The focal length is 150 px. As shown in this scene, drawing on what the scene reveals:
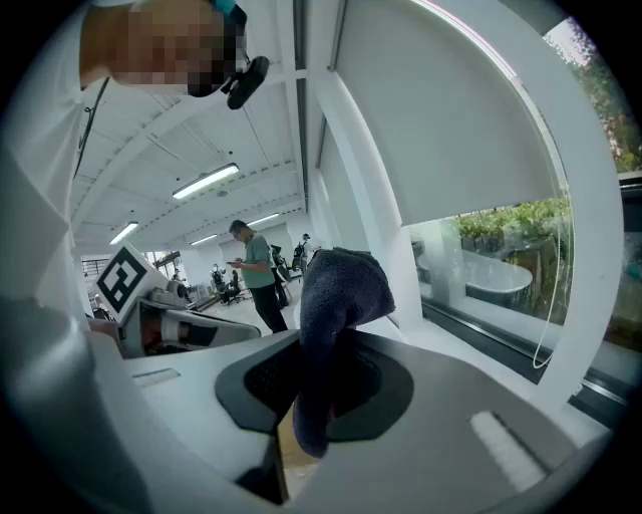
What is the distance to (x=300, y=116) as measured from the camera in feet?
5.023

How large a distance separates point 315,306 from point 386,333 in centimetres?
109.6

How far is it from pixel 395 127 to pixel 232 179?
3.087 meters

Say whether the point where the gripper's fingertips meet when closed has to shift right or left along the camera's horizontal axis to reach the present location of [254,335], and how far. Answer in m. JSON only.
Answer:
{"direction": "left", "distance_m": 0.066}

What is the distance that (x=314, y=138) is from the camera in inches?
70.75

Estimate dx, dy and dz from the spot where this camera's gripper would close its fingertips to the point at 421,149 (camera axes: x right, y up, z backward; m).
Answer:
(0.438, 0.500, -0.389)

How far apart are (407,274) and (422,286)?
1.632 feet

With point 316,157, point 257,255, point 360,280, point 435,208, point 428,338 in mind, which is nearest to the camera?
point 360,280

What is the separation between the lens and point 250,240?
1560mm

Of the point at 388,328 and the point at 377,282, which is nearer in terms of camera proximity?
the point at 377,282

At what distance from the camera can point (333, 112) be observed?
823mm

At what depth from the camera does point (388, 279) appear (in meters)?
0.872

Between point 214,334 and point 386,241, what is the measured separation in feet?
2.935

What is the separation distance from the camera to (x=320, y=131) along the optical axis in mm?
1667

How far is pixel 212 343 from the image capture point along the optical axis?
11.7 cm

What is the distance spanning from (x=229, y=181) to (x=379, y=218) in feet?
10.222

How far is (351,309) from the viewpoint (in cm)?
8.7

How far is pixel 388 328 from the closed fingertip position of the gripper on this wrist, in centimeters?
101.3

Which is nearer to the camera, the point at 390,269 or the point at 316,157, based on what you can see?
the point at 390,269

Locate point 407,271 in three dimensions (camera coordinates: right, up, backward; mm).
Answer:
(545, -108, -867)

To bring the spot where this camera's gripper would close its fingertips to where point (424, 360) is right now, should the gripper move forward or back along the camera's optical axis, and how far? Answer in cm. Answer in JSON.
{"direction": "back", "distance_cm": 5.7}

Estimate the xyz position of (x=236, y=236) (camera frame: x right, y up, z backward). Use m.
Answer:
(-0.931, 0.198, -1.547)

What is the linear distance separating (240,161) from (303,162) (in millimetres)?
1163

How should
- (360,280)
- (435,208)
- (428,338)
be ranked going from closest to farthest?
(360,280) → (435,208) → (428,338)

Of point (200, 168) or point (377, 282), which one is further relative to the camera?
point (200, 168)

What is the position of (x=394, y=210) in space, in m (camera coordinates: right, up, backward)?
(0.451, 0.267, -0.847)

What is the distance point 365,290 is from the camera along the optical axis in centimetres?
9.2
